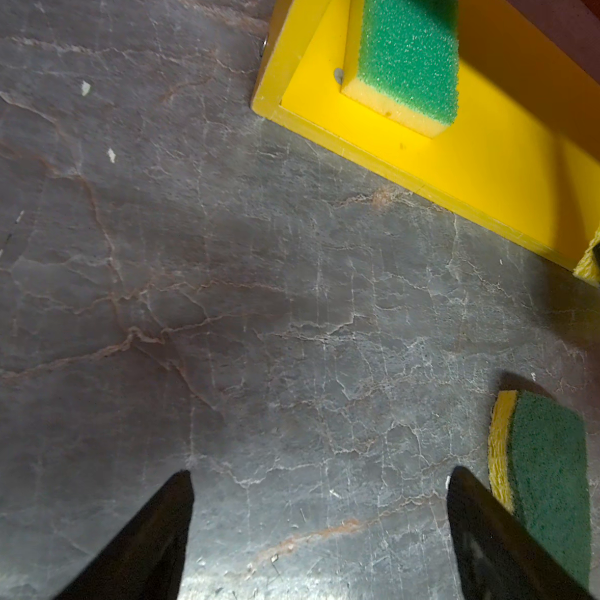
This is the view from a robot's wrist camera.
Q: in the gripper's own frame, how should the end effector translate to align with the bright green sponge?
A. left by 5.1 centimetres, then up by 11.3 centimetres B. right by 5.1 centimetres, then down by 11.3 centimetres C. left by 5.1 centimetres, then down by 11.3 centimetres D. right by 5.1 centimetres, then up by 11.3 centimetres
D
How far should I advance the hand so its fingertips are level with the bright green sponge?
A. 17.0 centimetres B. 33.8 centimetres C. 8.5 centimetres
A
